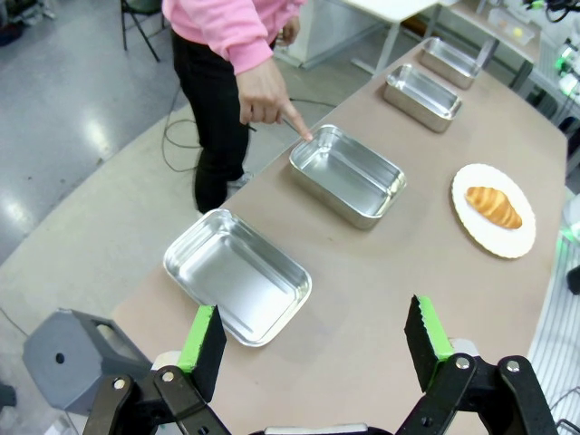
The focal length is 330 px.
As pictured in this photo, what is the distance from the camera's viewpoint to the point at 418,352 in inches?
4.52

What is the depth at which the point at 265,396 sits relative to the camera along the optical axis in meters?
0.399

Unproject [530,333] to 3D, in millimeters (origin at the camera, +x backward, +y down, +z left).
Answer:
(-474, 209, -451)

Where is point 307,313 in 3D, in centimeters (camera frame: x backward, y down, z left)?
(-46.4, 13.1, -2.6)

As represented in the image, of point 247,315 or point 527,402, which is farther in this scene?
point 247,315

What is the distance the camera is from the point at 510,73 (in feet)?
9.037

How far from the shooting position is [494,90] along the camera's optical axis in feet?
2.774

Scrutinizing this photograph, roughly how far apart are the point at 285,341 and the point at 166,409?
36.9 centimetres

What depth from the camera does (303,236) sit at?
523 millimetres

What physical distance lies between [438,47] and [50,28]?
3.759 metres

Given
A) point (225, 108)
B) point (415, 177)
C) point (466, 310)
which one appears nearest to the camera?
point (466, 310)

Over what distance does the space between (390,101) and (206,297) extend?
585mm

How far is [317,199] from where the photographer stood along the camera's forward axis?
55.6 centimetres

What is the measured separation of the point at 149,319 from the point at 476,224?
23.31 inches

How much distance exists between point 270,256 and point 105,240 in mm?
1294

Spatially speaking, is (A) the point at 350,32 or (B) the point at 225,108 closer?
(B) the point at 225,108

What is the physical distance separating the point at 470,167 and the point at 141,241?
1380 mm

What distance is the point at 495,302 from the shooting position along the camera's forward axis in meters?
0.499

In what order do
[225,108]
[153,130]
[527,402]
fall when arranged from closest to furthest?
[527,402] → [225,108] → [153,130]

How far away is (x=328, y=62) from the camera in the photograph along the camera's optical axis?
2.240 metres

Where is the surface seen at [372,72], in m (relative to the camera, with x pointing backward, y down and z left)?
(-2.188, -1.101, -0.600)

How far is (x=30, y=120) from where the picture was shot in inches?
68.39

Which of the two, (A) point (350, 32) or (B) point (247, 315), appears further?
(A) point (350, 32)
